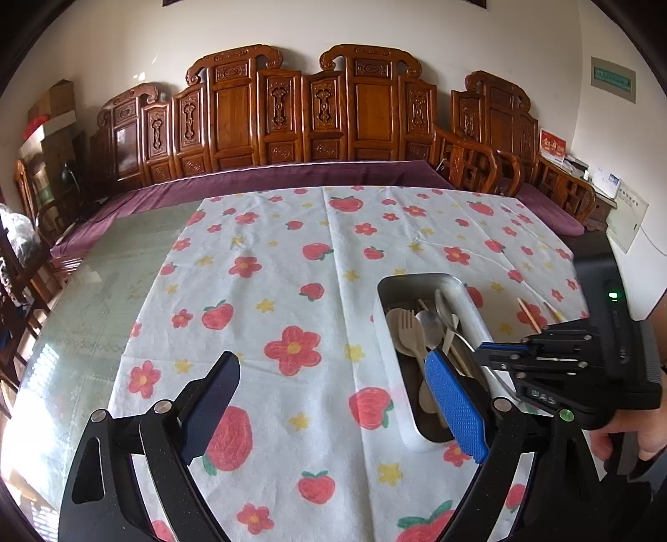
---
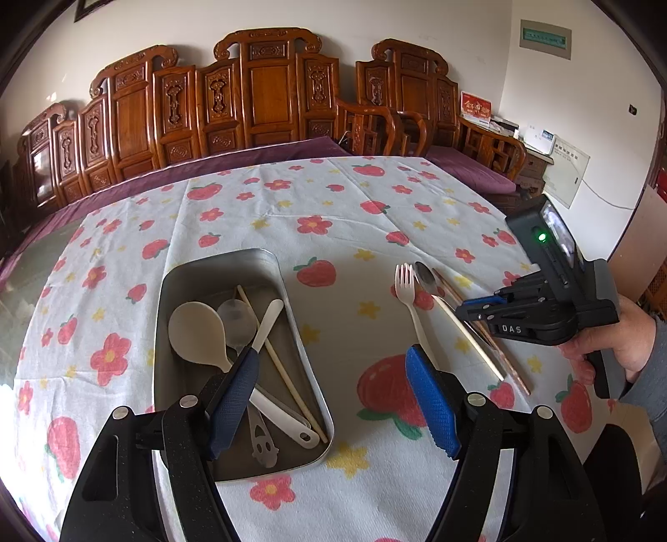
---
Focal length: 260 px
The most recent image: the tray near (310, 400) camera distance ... 20.1 cm.
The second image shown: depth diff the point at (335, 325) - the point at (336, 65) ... -67.0 cm.
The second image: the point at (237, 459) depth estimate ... 15.9 cm.
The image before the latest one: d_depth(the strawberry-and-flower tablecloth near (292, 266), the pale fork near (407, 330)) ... 12.5 cm.
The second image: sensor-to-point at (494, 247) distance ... 38.5 cm.
